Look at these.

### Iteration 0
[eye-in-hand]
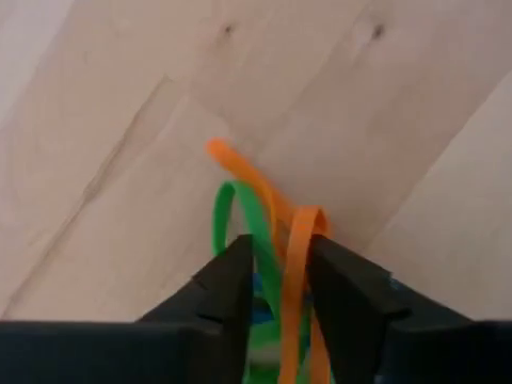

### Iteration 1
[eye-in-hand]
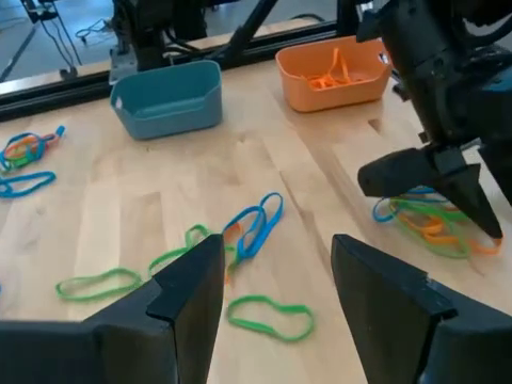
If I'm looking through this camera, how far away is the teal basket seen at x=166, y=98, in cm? 53.5 cm
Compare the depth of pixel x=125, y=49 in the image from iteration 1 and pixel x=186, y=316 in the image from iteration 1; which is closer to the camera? Pixel x=186, y=316 in the image from iteration 1
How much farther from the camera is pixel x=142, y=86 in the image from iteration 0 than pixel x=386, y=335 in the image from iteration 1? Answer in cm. 5.3 cm
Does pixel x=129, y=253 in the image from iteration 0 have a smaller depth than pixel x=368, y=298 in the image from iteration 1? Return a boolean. False
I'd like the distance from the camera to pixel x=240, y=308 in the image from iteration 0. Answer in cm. 7.4 cm
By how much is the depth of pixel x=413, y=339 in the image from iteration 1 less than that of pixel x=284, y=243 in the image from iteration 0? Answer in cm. 4.2 cm
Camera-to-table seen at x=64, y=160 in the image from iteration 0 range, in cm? 13.3 cm
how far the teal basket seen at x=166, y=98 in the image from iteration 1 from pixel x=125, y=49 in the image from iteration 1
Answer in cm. 23.4 cm
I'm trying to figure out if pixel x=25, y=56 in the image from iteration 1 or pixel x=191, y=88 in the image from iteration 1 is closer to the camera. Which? Pixel x=191, y=88 in the image from iteration 1
